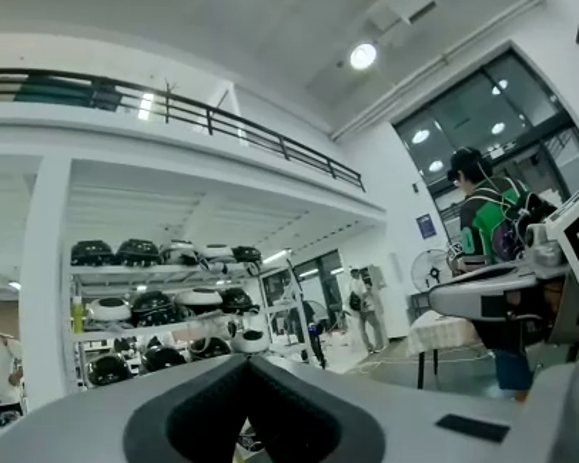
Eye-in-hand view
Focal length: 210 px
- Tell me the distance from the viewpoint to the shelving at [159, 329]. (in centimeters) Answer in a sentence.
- Its depth is about 114 cm.
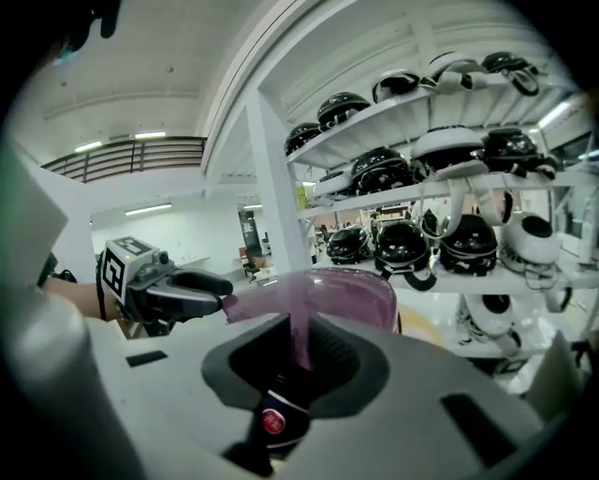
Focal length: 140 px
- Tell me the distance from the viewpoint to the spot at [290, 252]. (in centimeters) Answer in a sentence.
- Its depth is about 104 cm.
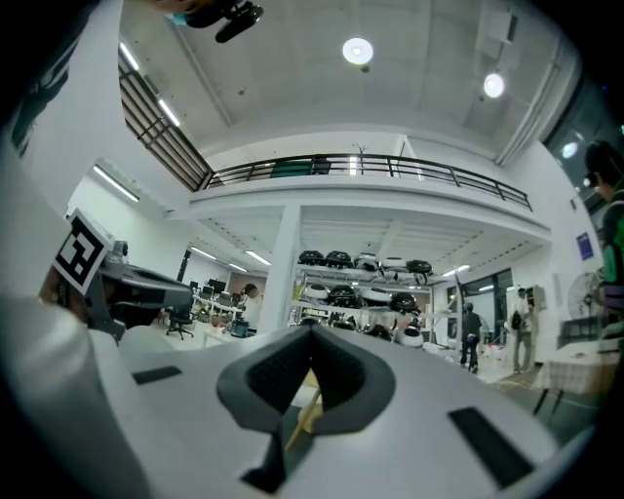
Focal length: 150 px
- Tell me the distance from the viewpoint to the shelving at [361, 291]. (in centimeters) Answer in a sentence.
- Its depth is about 161 cm.
